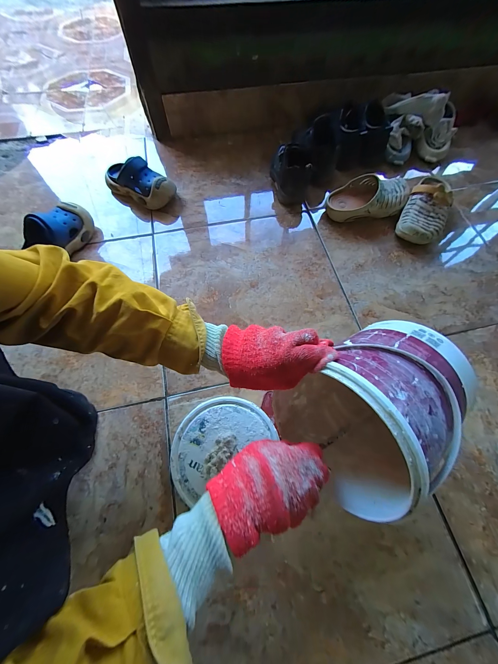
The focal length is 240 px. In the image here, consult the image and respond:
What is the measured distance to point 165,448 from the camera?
39.7cm

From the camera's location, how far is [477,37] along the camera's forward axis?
65.4 cm

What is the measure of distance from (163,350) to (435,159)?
36.48 inches

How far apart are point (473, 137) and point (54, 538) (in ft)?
4.422

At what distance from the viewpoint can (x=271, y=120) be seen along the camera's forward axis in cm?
72.0

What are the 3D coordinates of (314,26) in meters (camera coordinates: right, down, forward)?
(0.166, -0.770, 0.594)

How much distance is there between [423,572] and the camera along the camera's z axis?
0.340 metres

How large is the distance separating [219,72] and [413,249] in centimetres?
68.0

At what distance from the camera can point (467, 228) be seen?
0.584 metres

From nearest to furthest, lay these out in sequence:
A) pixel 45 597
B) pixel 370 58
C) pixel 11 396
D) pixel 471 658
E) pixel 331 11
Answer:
1. pixel 11 396
2. pixel 45 597
3. pixel 471 658
4. pixel 331 11
5. pixel 370 58

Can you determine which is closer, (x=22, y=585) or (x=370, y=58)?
(x=22, y=585)

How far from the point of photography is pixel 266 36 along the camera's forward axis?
1.963 ft

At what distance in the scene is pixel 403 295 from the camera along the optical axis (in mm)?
525

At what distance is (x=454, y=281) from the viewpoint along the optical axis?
0.543 meters

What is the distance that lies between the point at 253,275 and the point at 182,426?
343 millimetres

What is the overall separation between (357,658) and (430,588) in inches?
5.28

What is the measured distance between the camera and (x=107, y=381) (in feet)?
1.443

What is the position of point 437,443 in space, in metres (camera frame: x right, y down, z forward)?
(0.179, 0.105, 0.223)

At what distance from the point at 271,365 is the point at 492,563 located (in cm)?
45.8

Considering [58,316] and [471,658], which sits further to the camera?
[471,658]

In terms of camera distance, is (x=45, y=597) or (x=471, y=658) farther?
(x=471, y=658)

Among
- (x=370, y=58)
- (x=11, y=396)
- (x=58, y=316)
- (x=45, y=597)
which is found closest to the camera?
(x=11, y=396)

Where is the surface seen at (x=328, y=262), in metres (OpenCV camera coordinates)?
(0.188, -0.163, 0.554)
